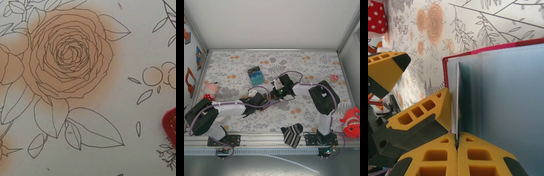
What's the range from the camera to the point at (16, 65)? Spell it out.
five inches

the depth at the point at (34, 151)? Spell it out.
five inches

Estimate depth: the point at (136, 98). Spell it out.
four inches

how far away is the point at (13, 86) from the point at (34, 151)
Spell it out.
one inch

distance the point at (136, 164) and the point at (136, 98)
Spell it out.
one inch

